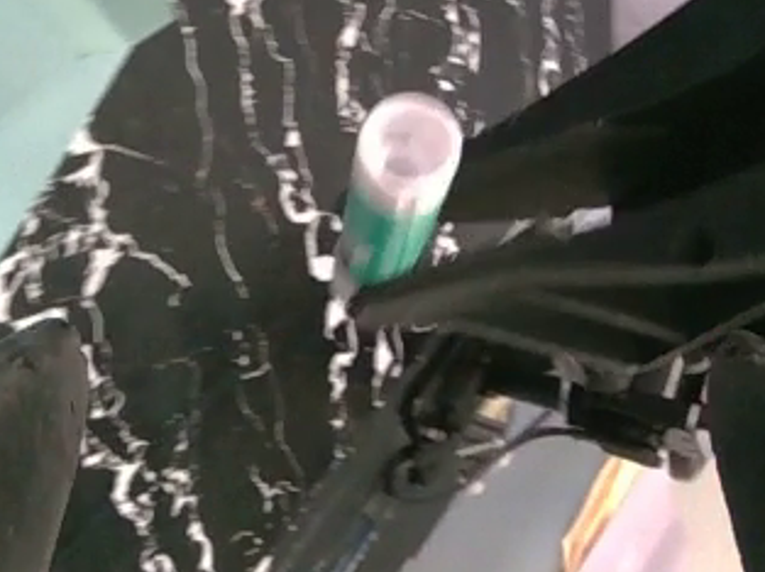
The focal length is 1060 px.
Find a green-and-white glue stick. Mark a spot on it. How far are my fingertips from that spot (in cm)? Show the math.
Where the fingertips would meet: pixel (391, 331), depth: about 14.9 cm
Green-and-white glue stick: pixel (409, 145), depth: about 20.1 cm
Forward = object depth - fingertip depth = 20.1 - 14.9 = 5.2 cm
Right of the fingertips: about 0.2 cm
Down from the fingertips: about -2.9 cm
Total distance = sqrt(forward^2 + right^2 + down^2) = sqrt(5.2^2 + 0.2^2 + (-2.9)^2) = 6.0 cm
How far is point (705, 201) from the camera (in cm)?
21.1
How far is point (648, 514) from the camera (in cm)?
109.6
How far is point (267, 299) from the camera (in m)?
0.445
